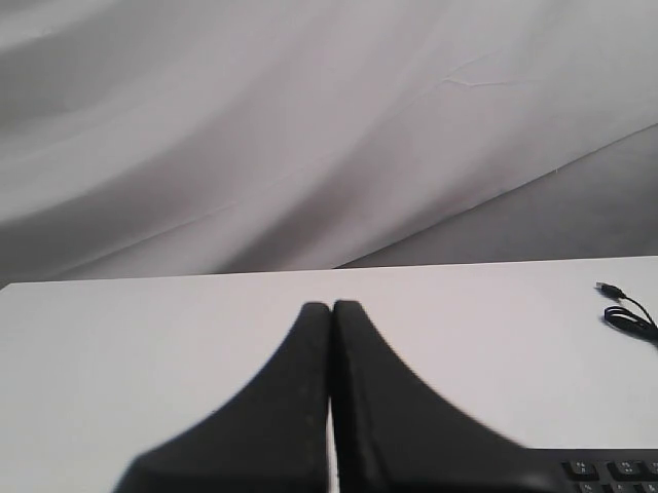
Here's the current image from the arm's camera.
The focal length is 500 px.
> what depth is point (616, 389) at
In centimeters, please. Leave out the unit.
35.0
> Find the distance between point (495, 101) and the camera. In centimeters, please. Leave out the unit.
64.8
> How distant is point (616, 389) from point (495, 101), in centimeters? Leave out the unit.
40.2
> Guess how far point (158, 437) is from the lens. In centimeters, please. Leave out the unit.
37.1
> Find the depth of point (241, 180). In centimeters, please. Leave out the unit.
70.6
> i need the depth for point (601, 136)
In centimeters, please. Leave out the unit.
66.5
